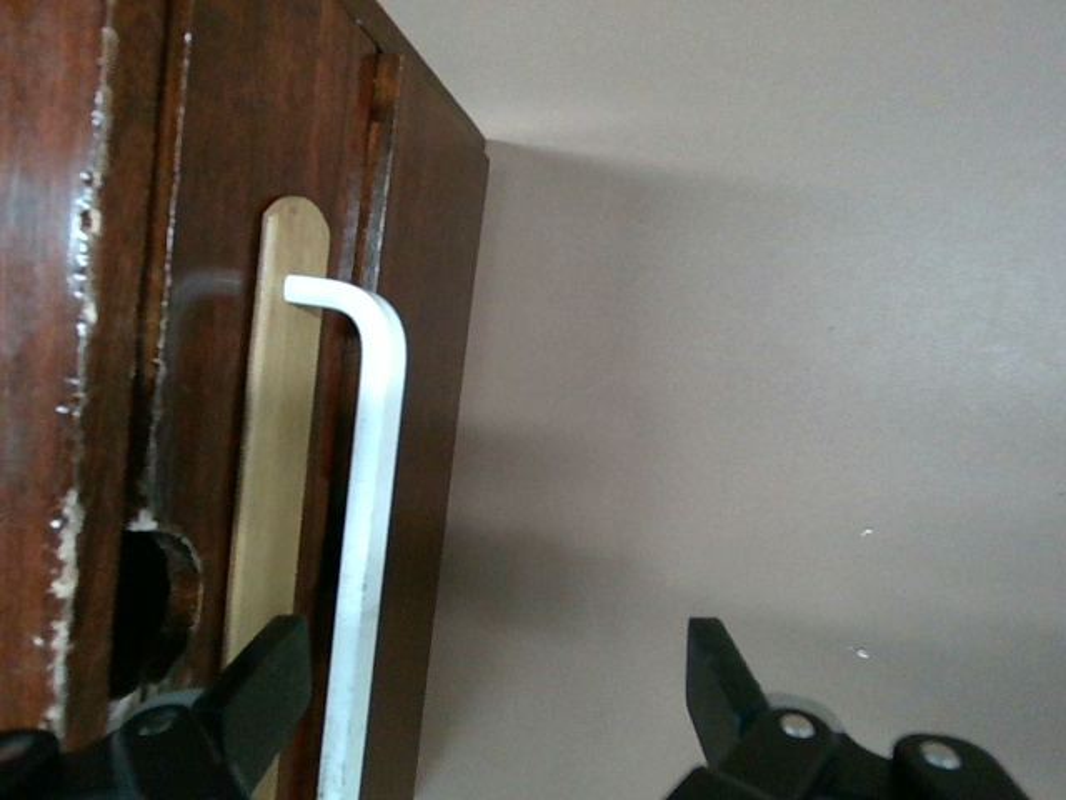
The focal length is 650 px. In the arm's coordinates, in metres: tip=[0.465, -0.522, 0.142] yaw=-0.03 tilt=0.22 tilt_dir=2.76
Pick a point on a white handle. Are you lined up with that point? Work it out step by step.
White handle: pixel (383, 362)
Spot straight below the gripper: (583, 530)
Error right in the image ≈ -0.029 m
Error up in the image ≈ 0.074 m
Image right, in the arm's axes = (cos(yaw), sin(yaw)) = (cos(-0.03), sin(-0.03)) = (1.000, -0.030)
Image up, in the arm's axes = (-sin(yaw), cos(yaw)) = (0.030, 1.000)
Move = error right × image right + error up × image up = -0.029 × (1.000, -0.030) + 0.074 × (0.030, 1.000) = (-0.027, 0.075) m
Goal = tip + move = (0.465, -0.522) + (-0.027, 0.075) = (0.438, -0.447) m
Length of the move = √((-0.027)² + 0.075²) = 0.080 m
Lined up (within 0.02 m)? 0.080 ≥ 0.02, so no
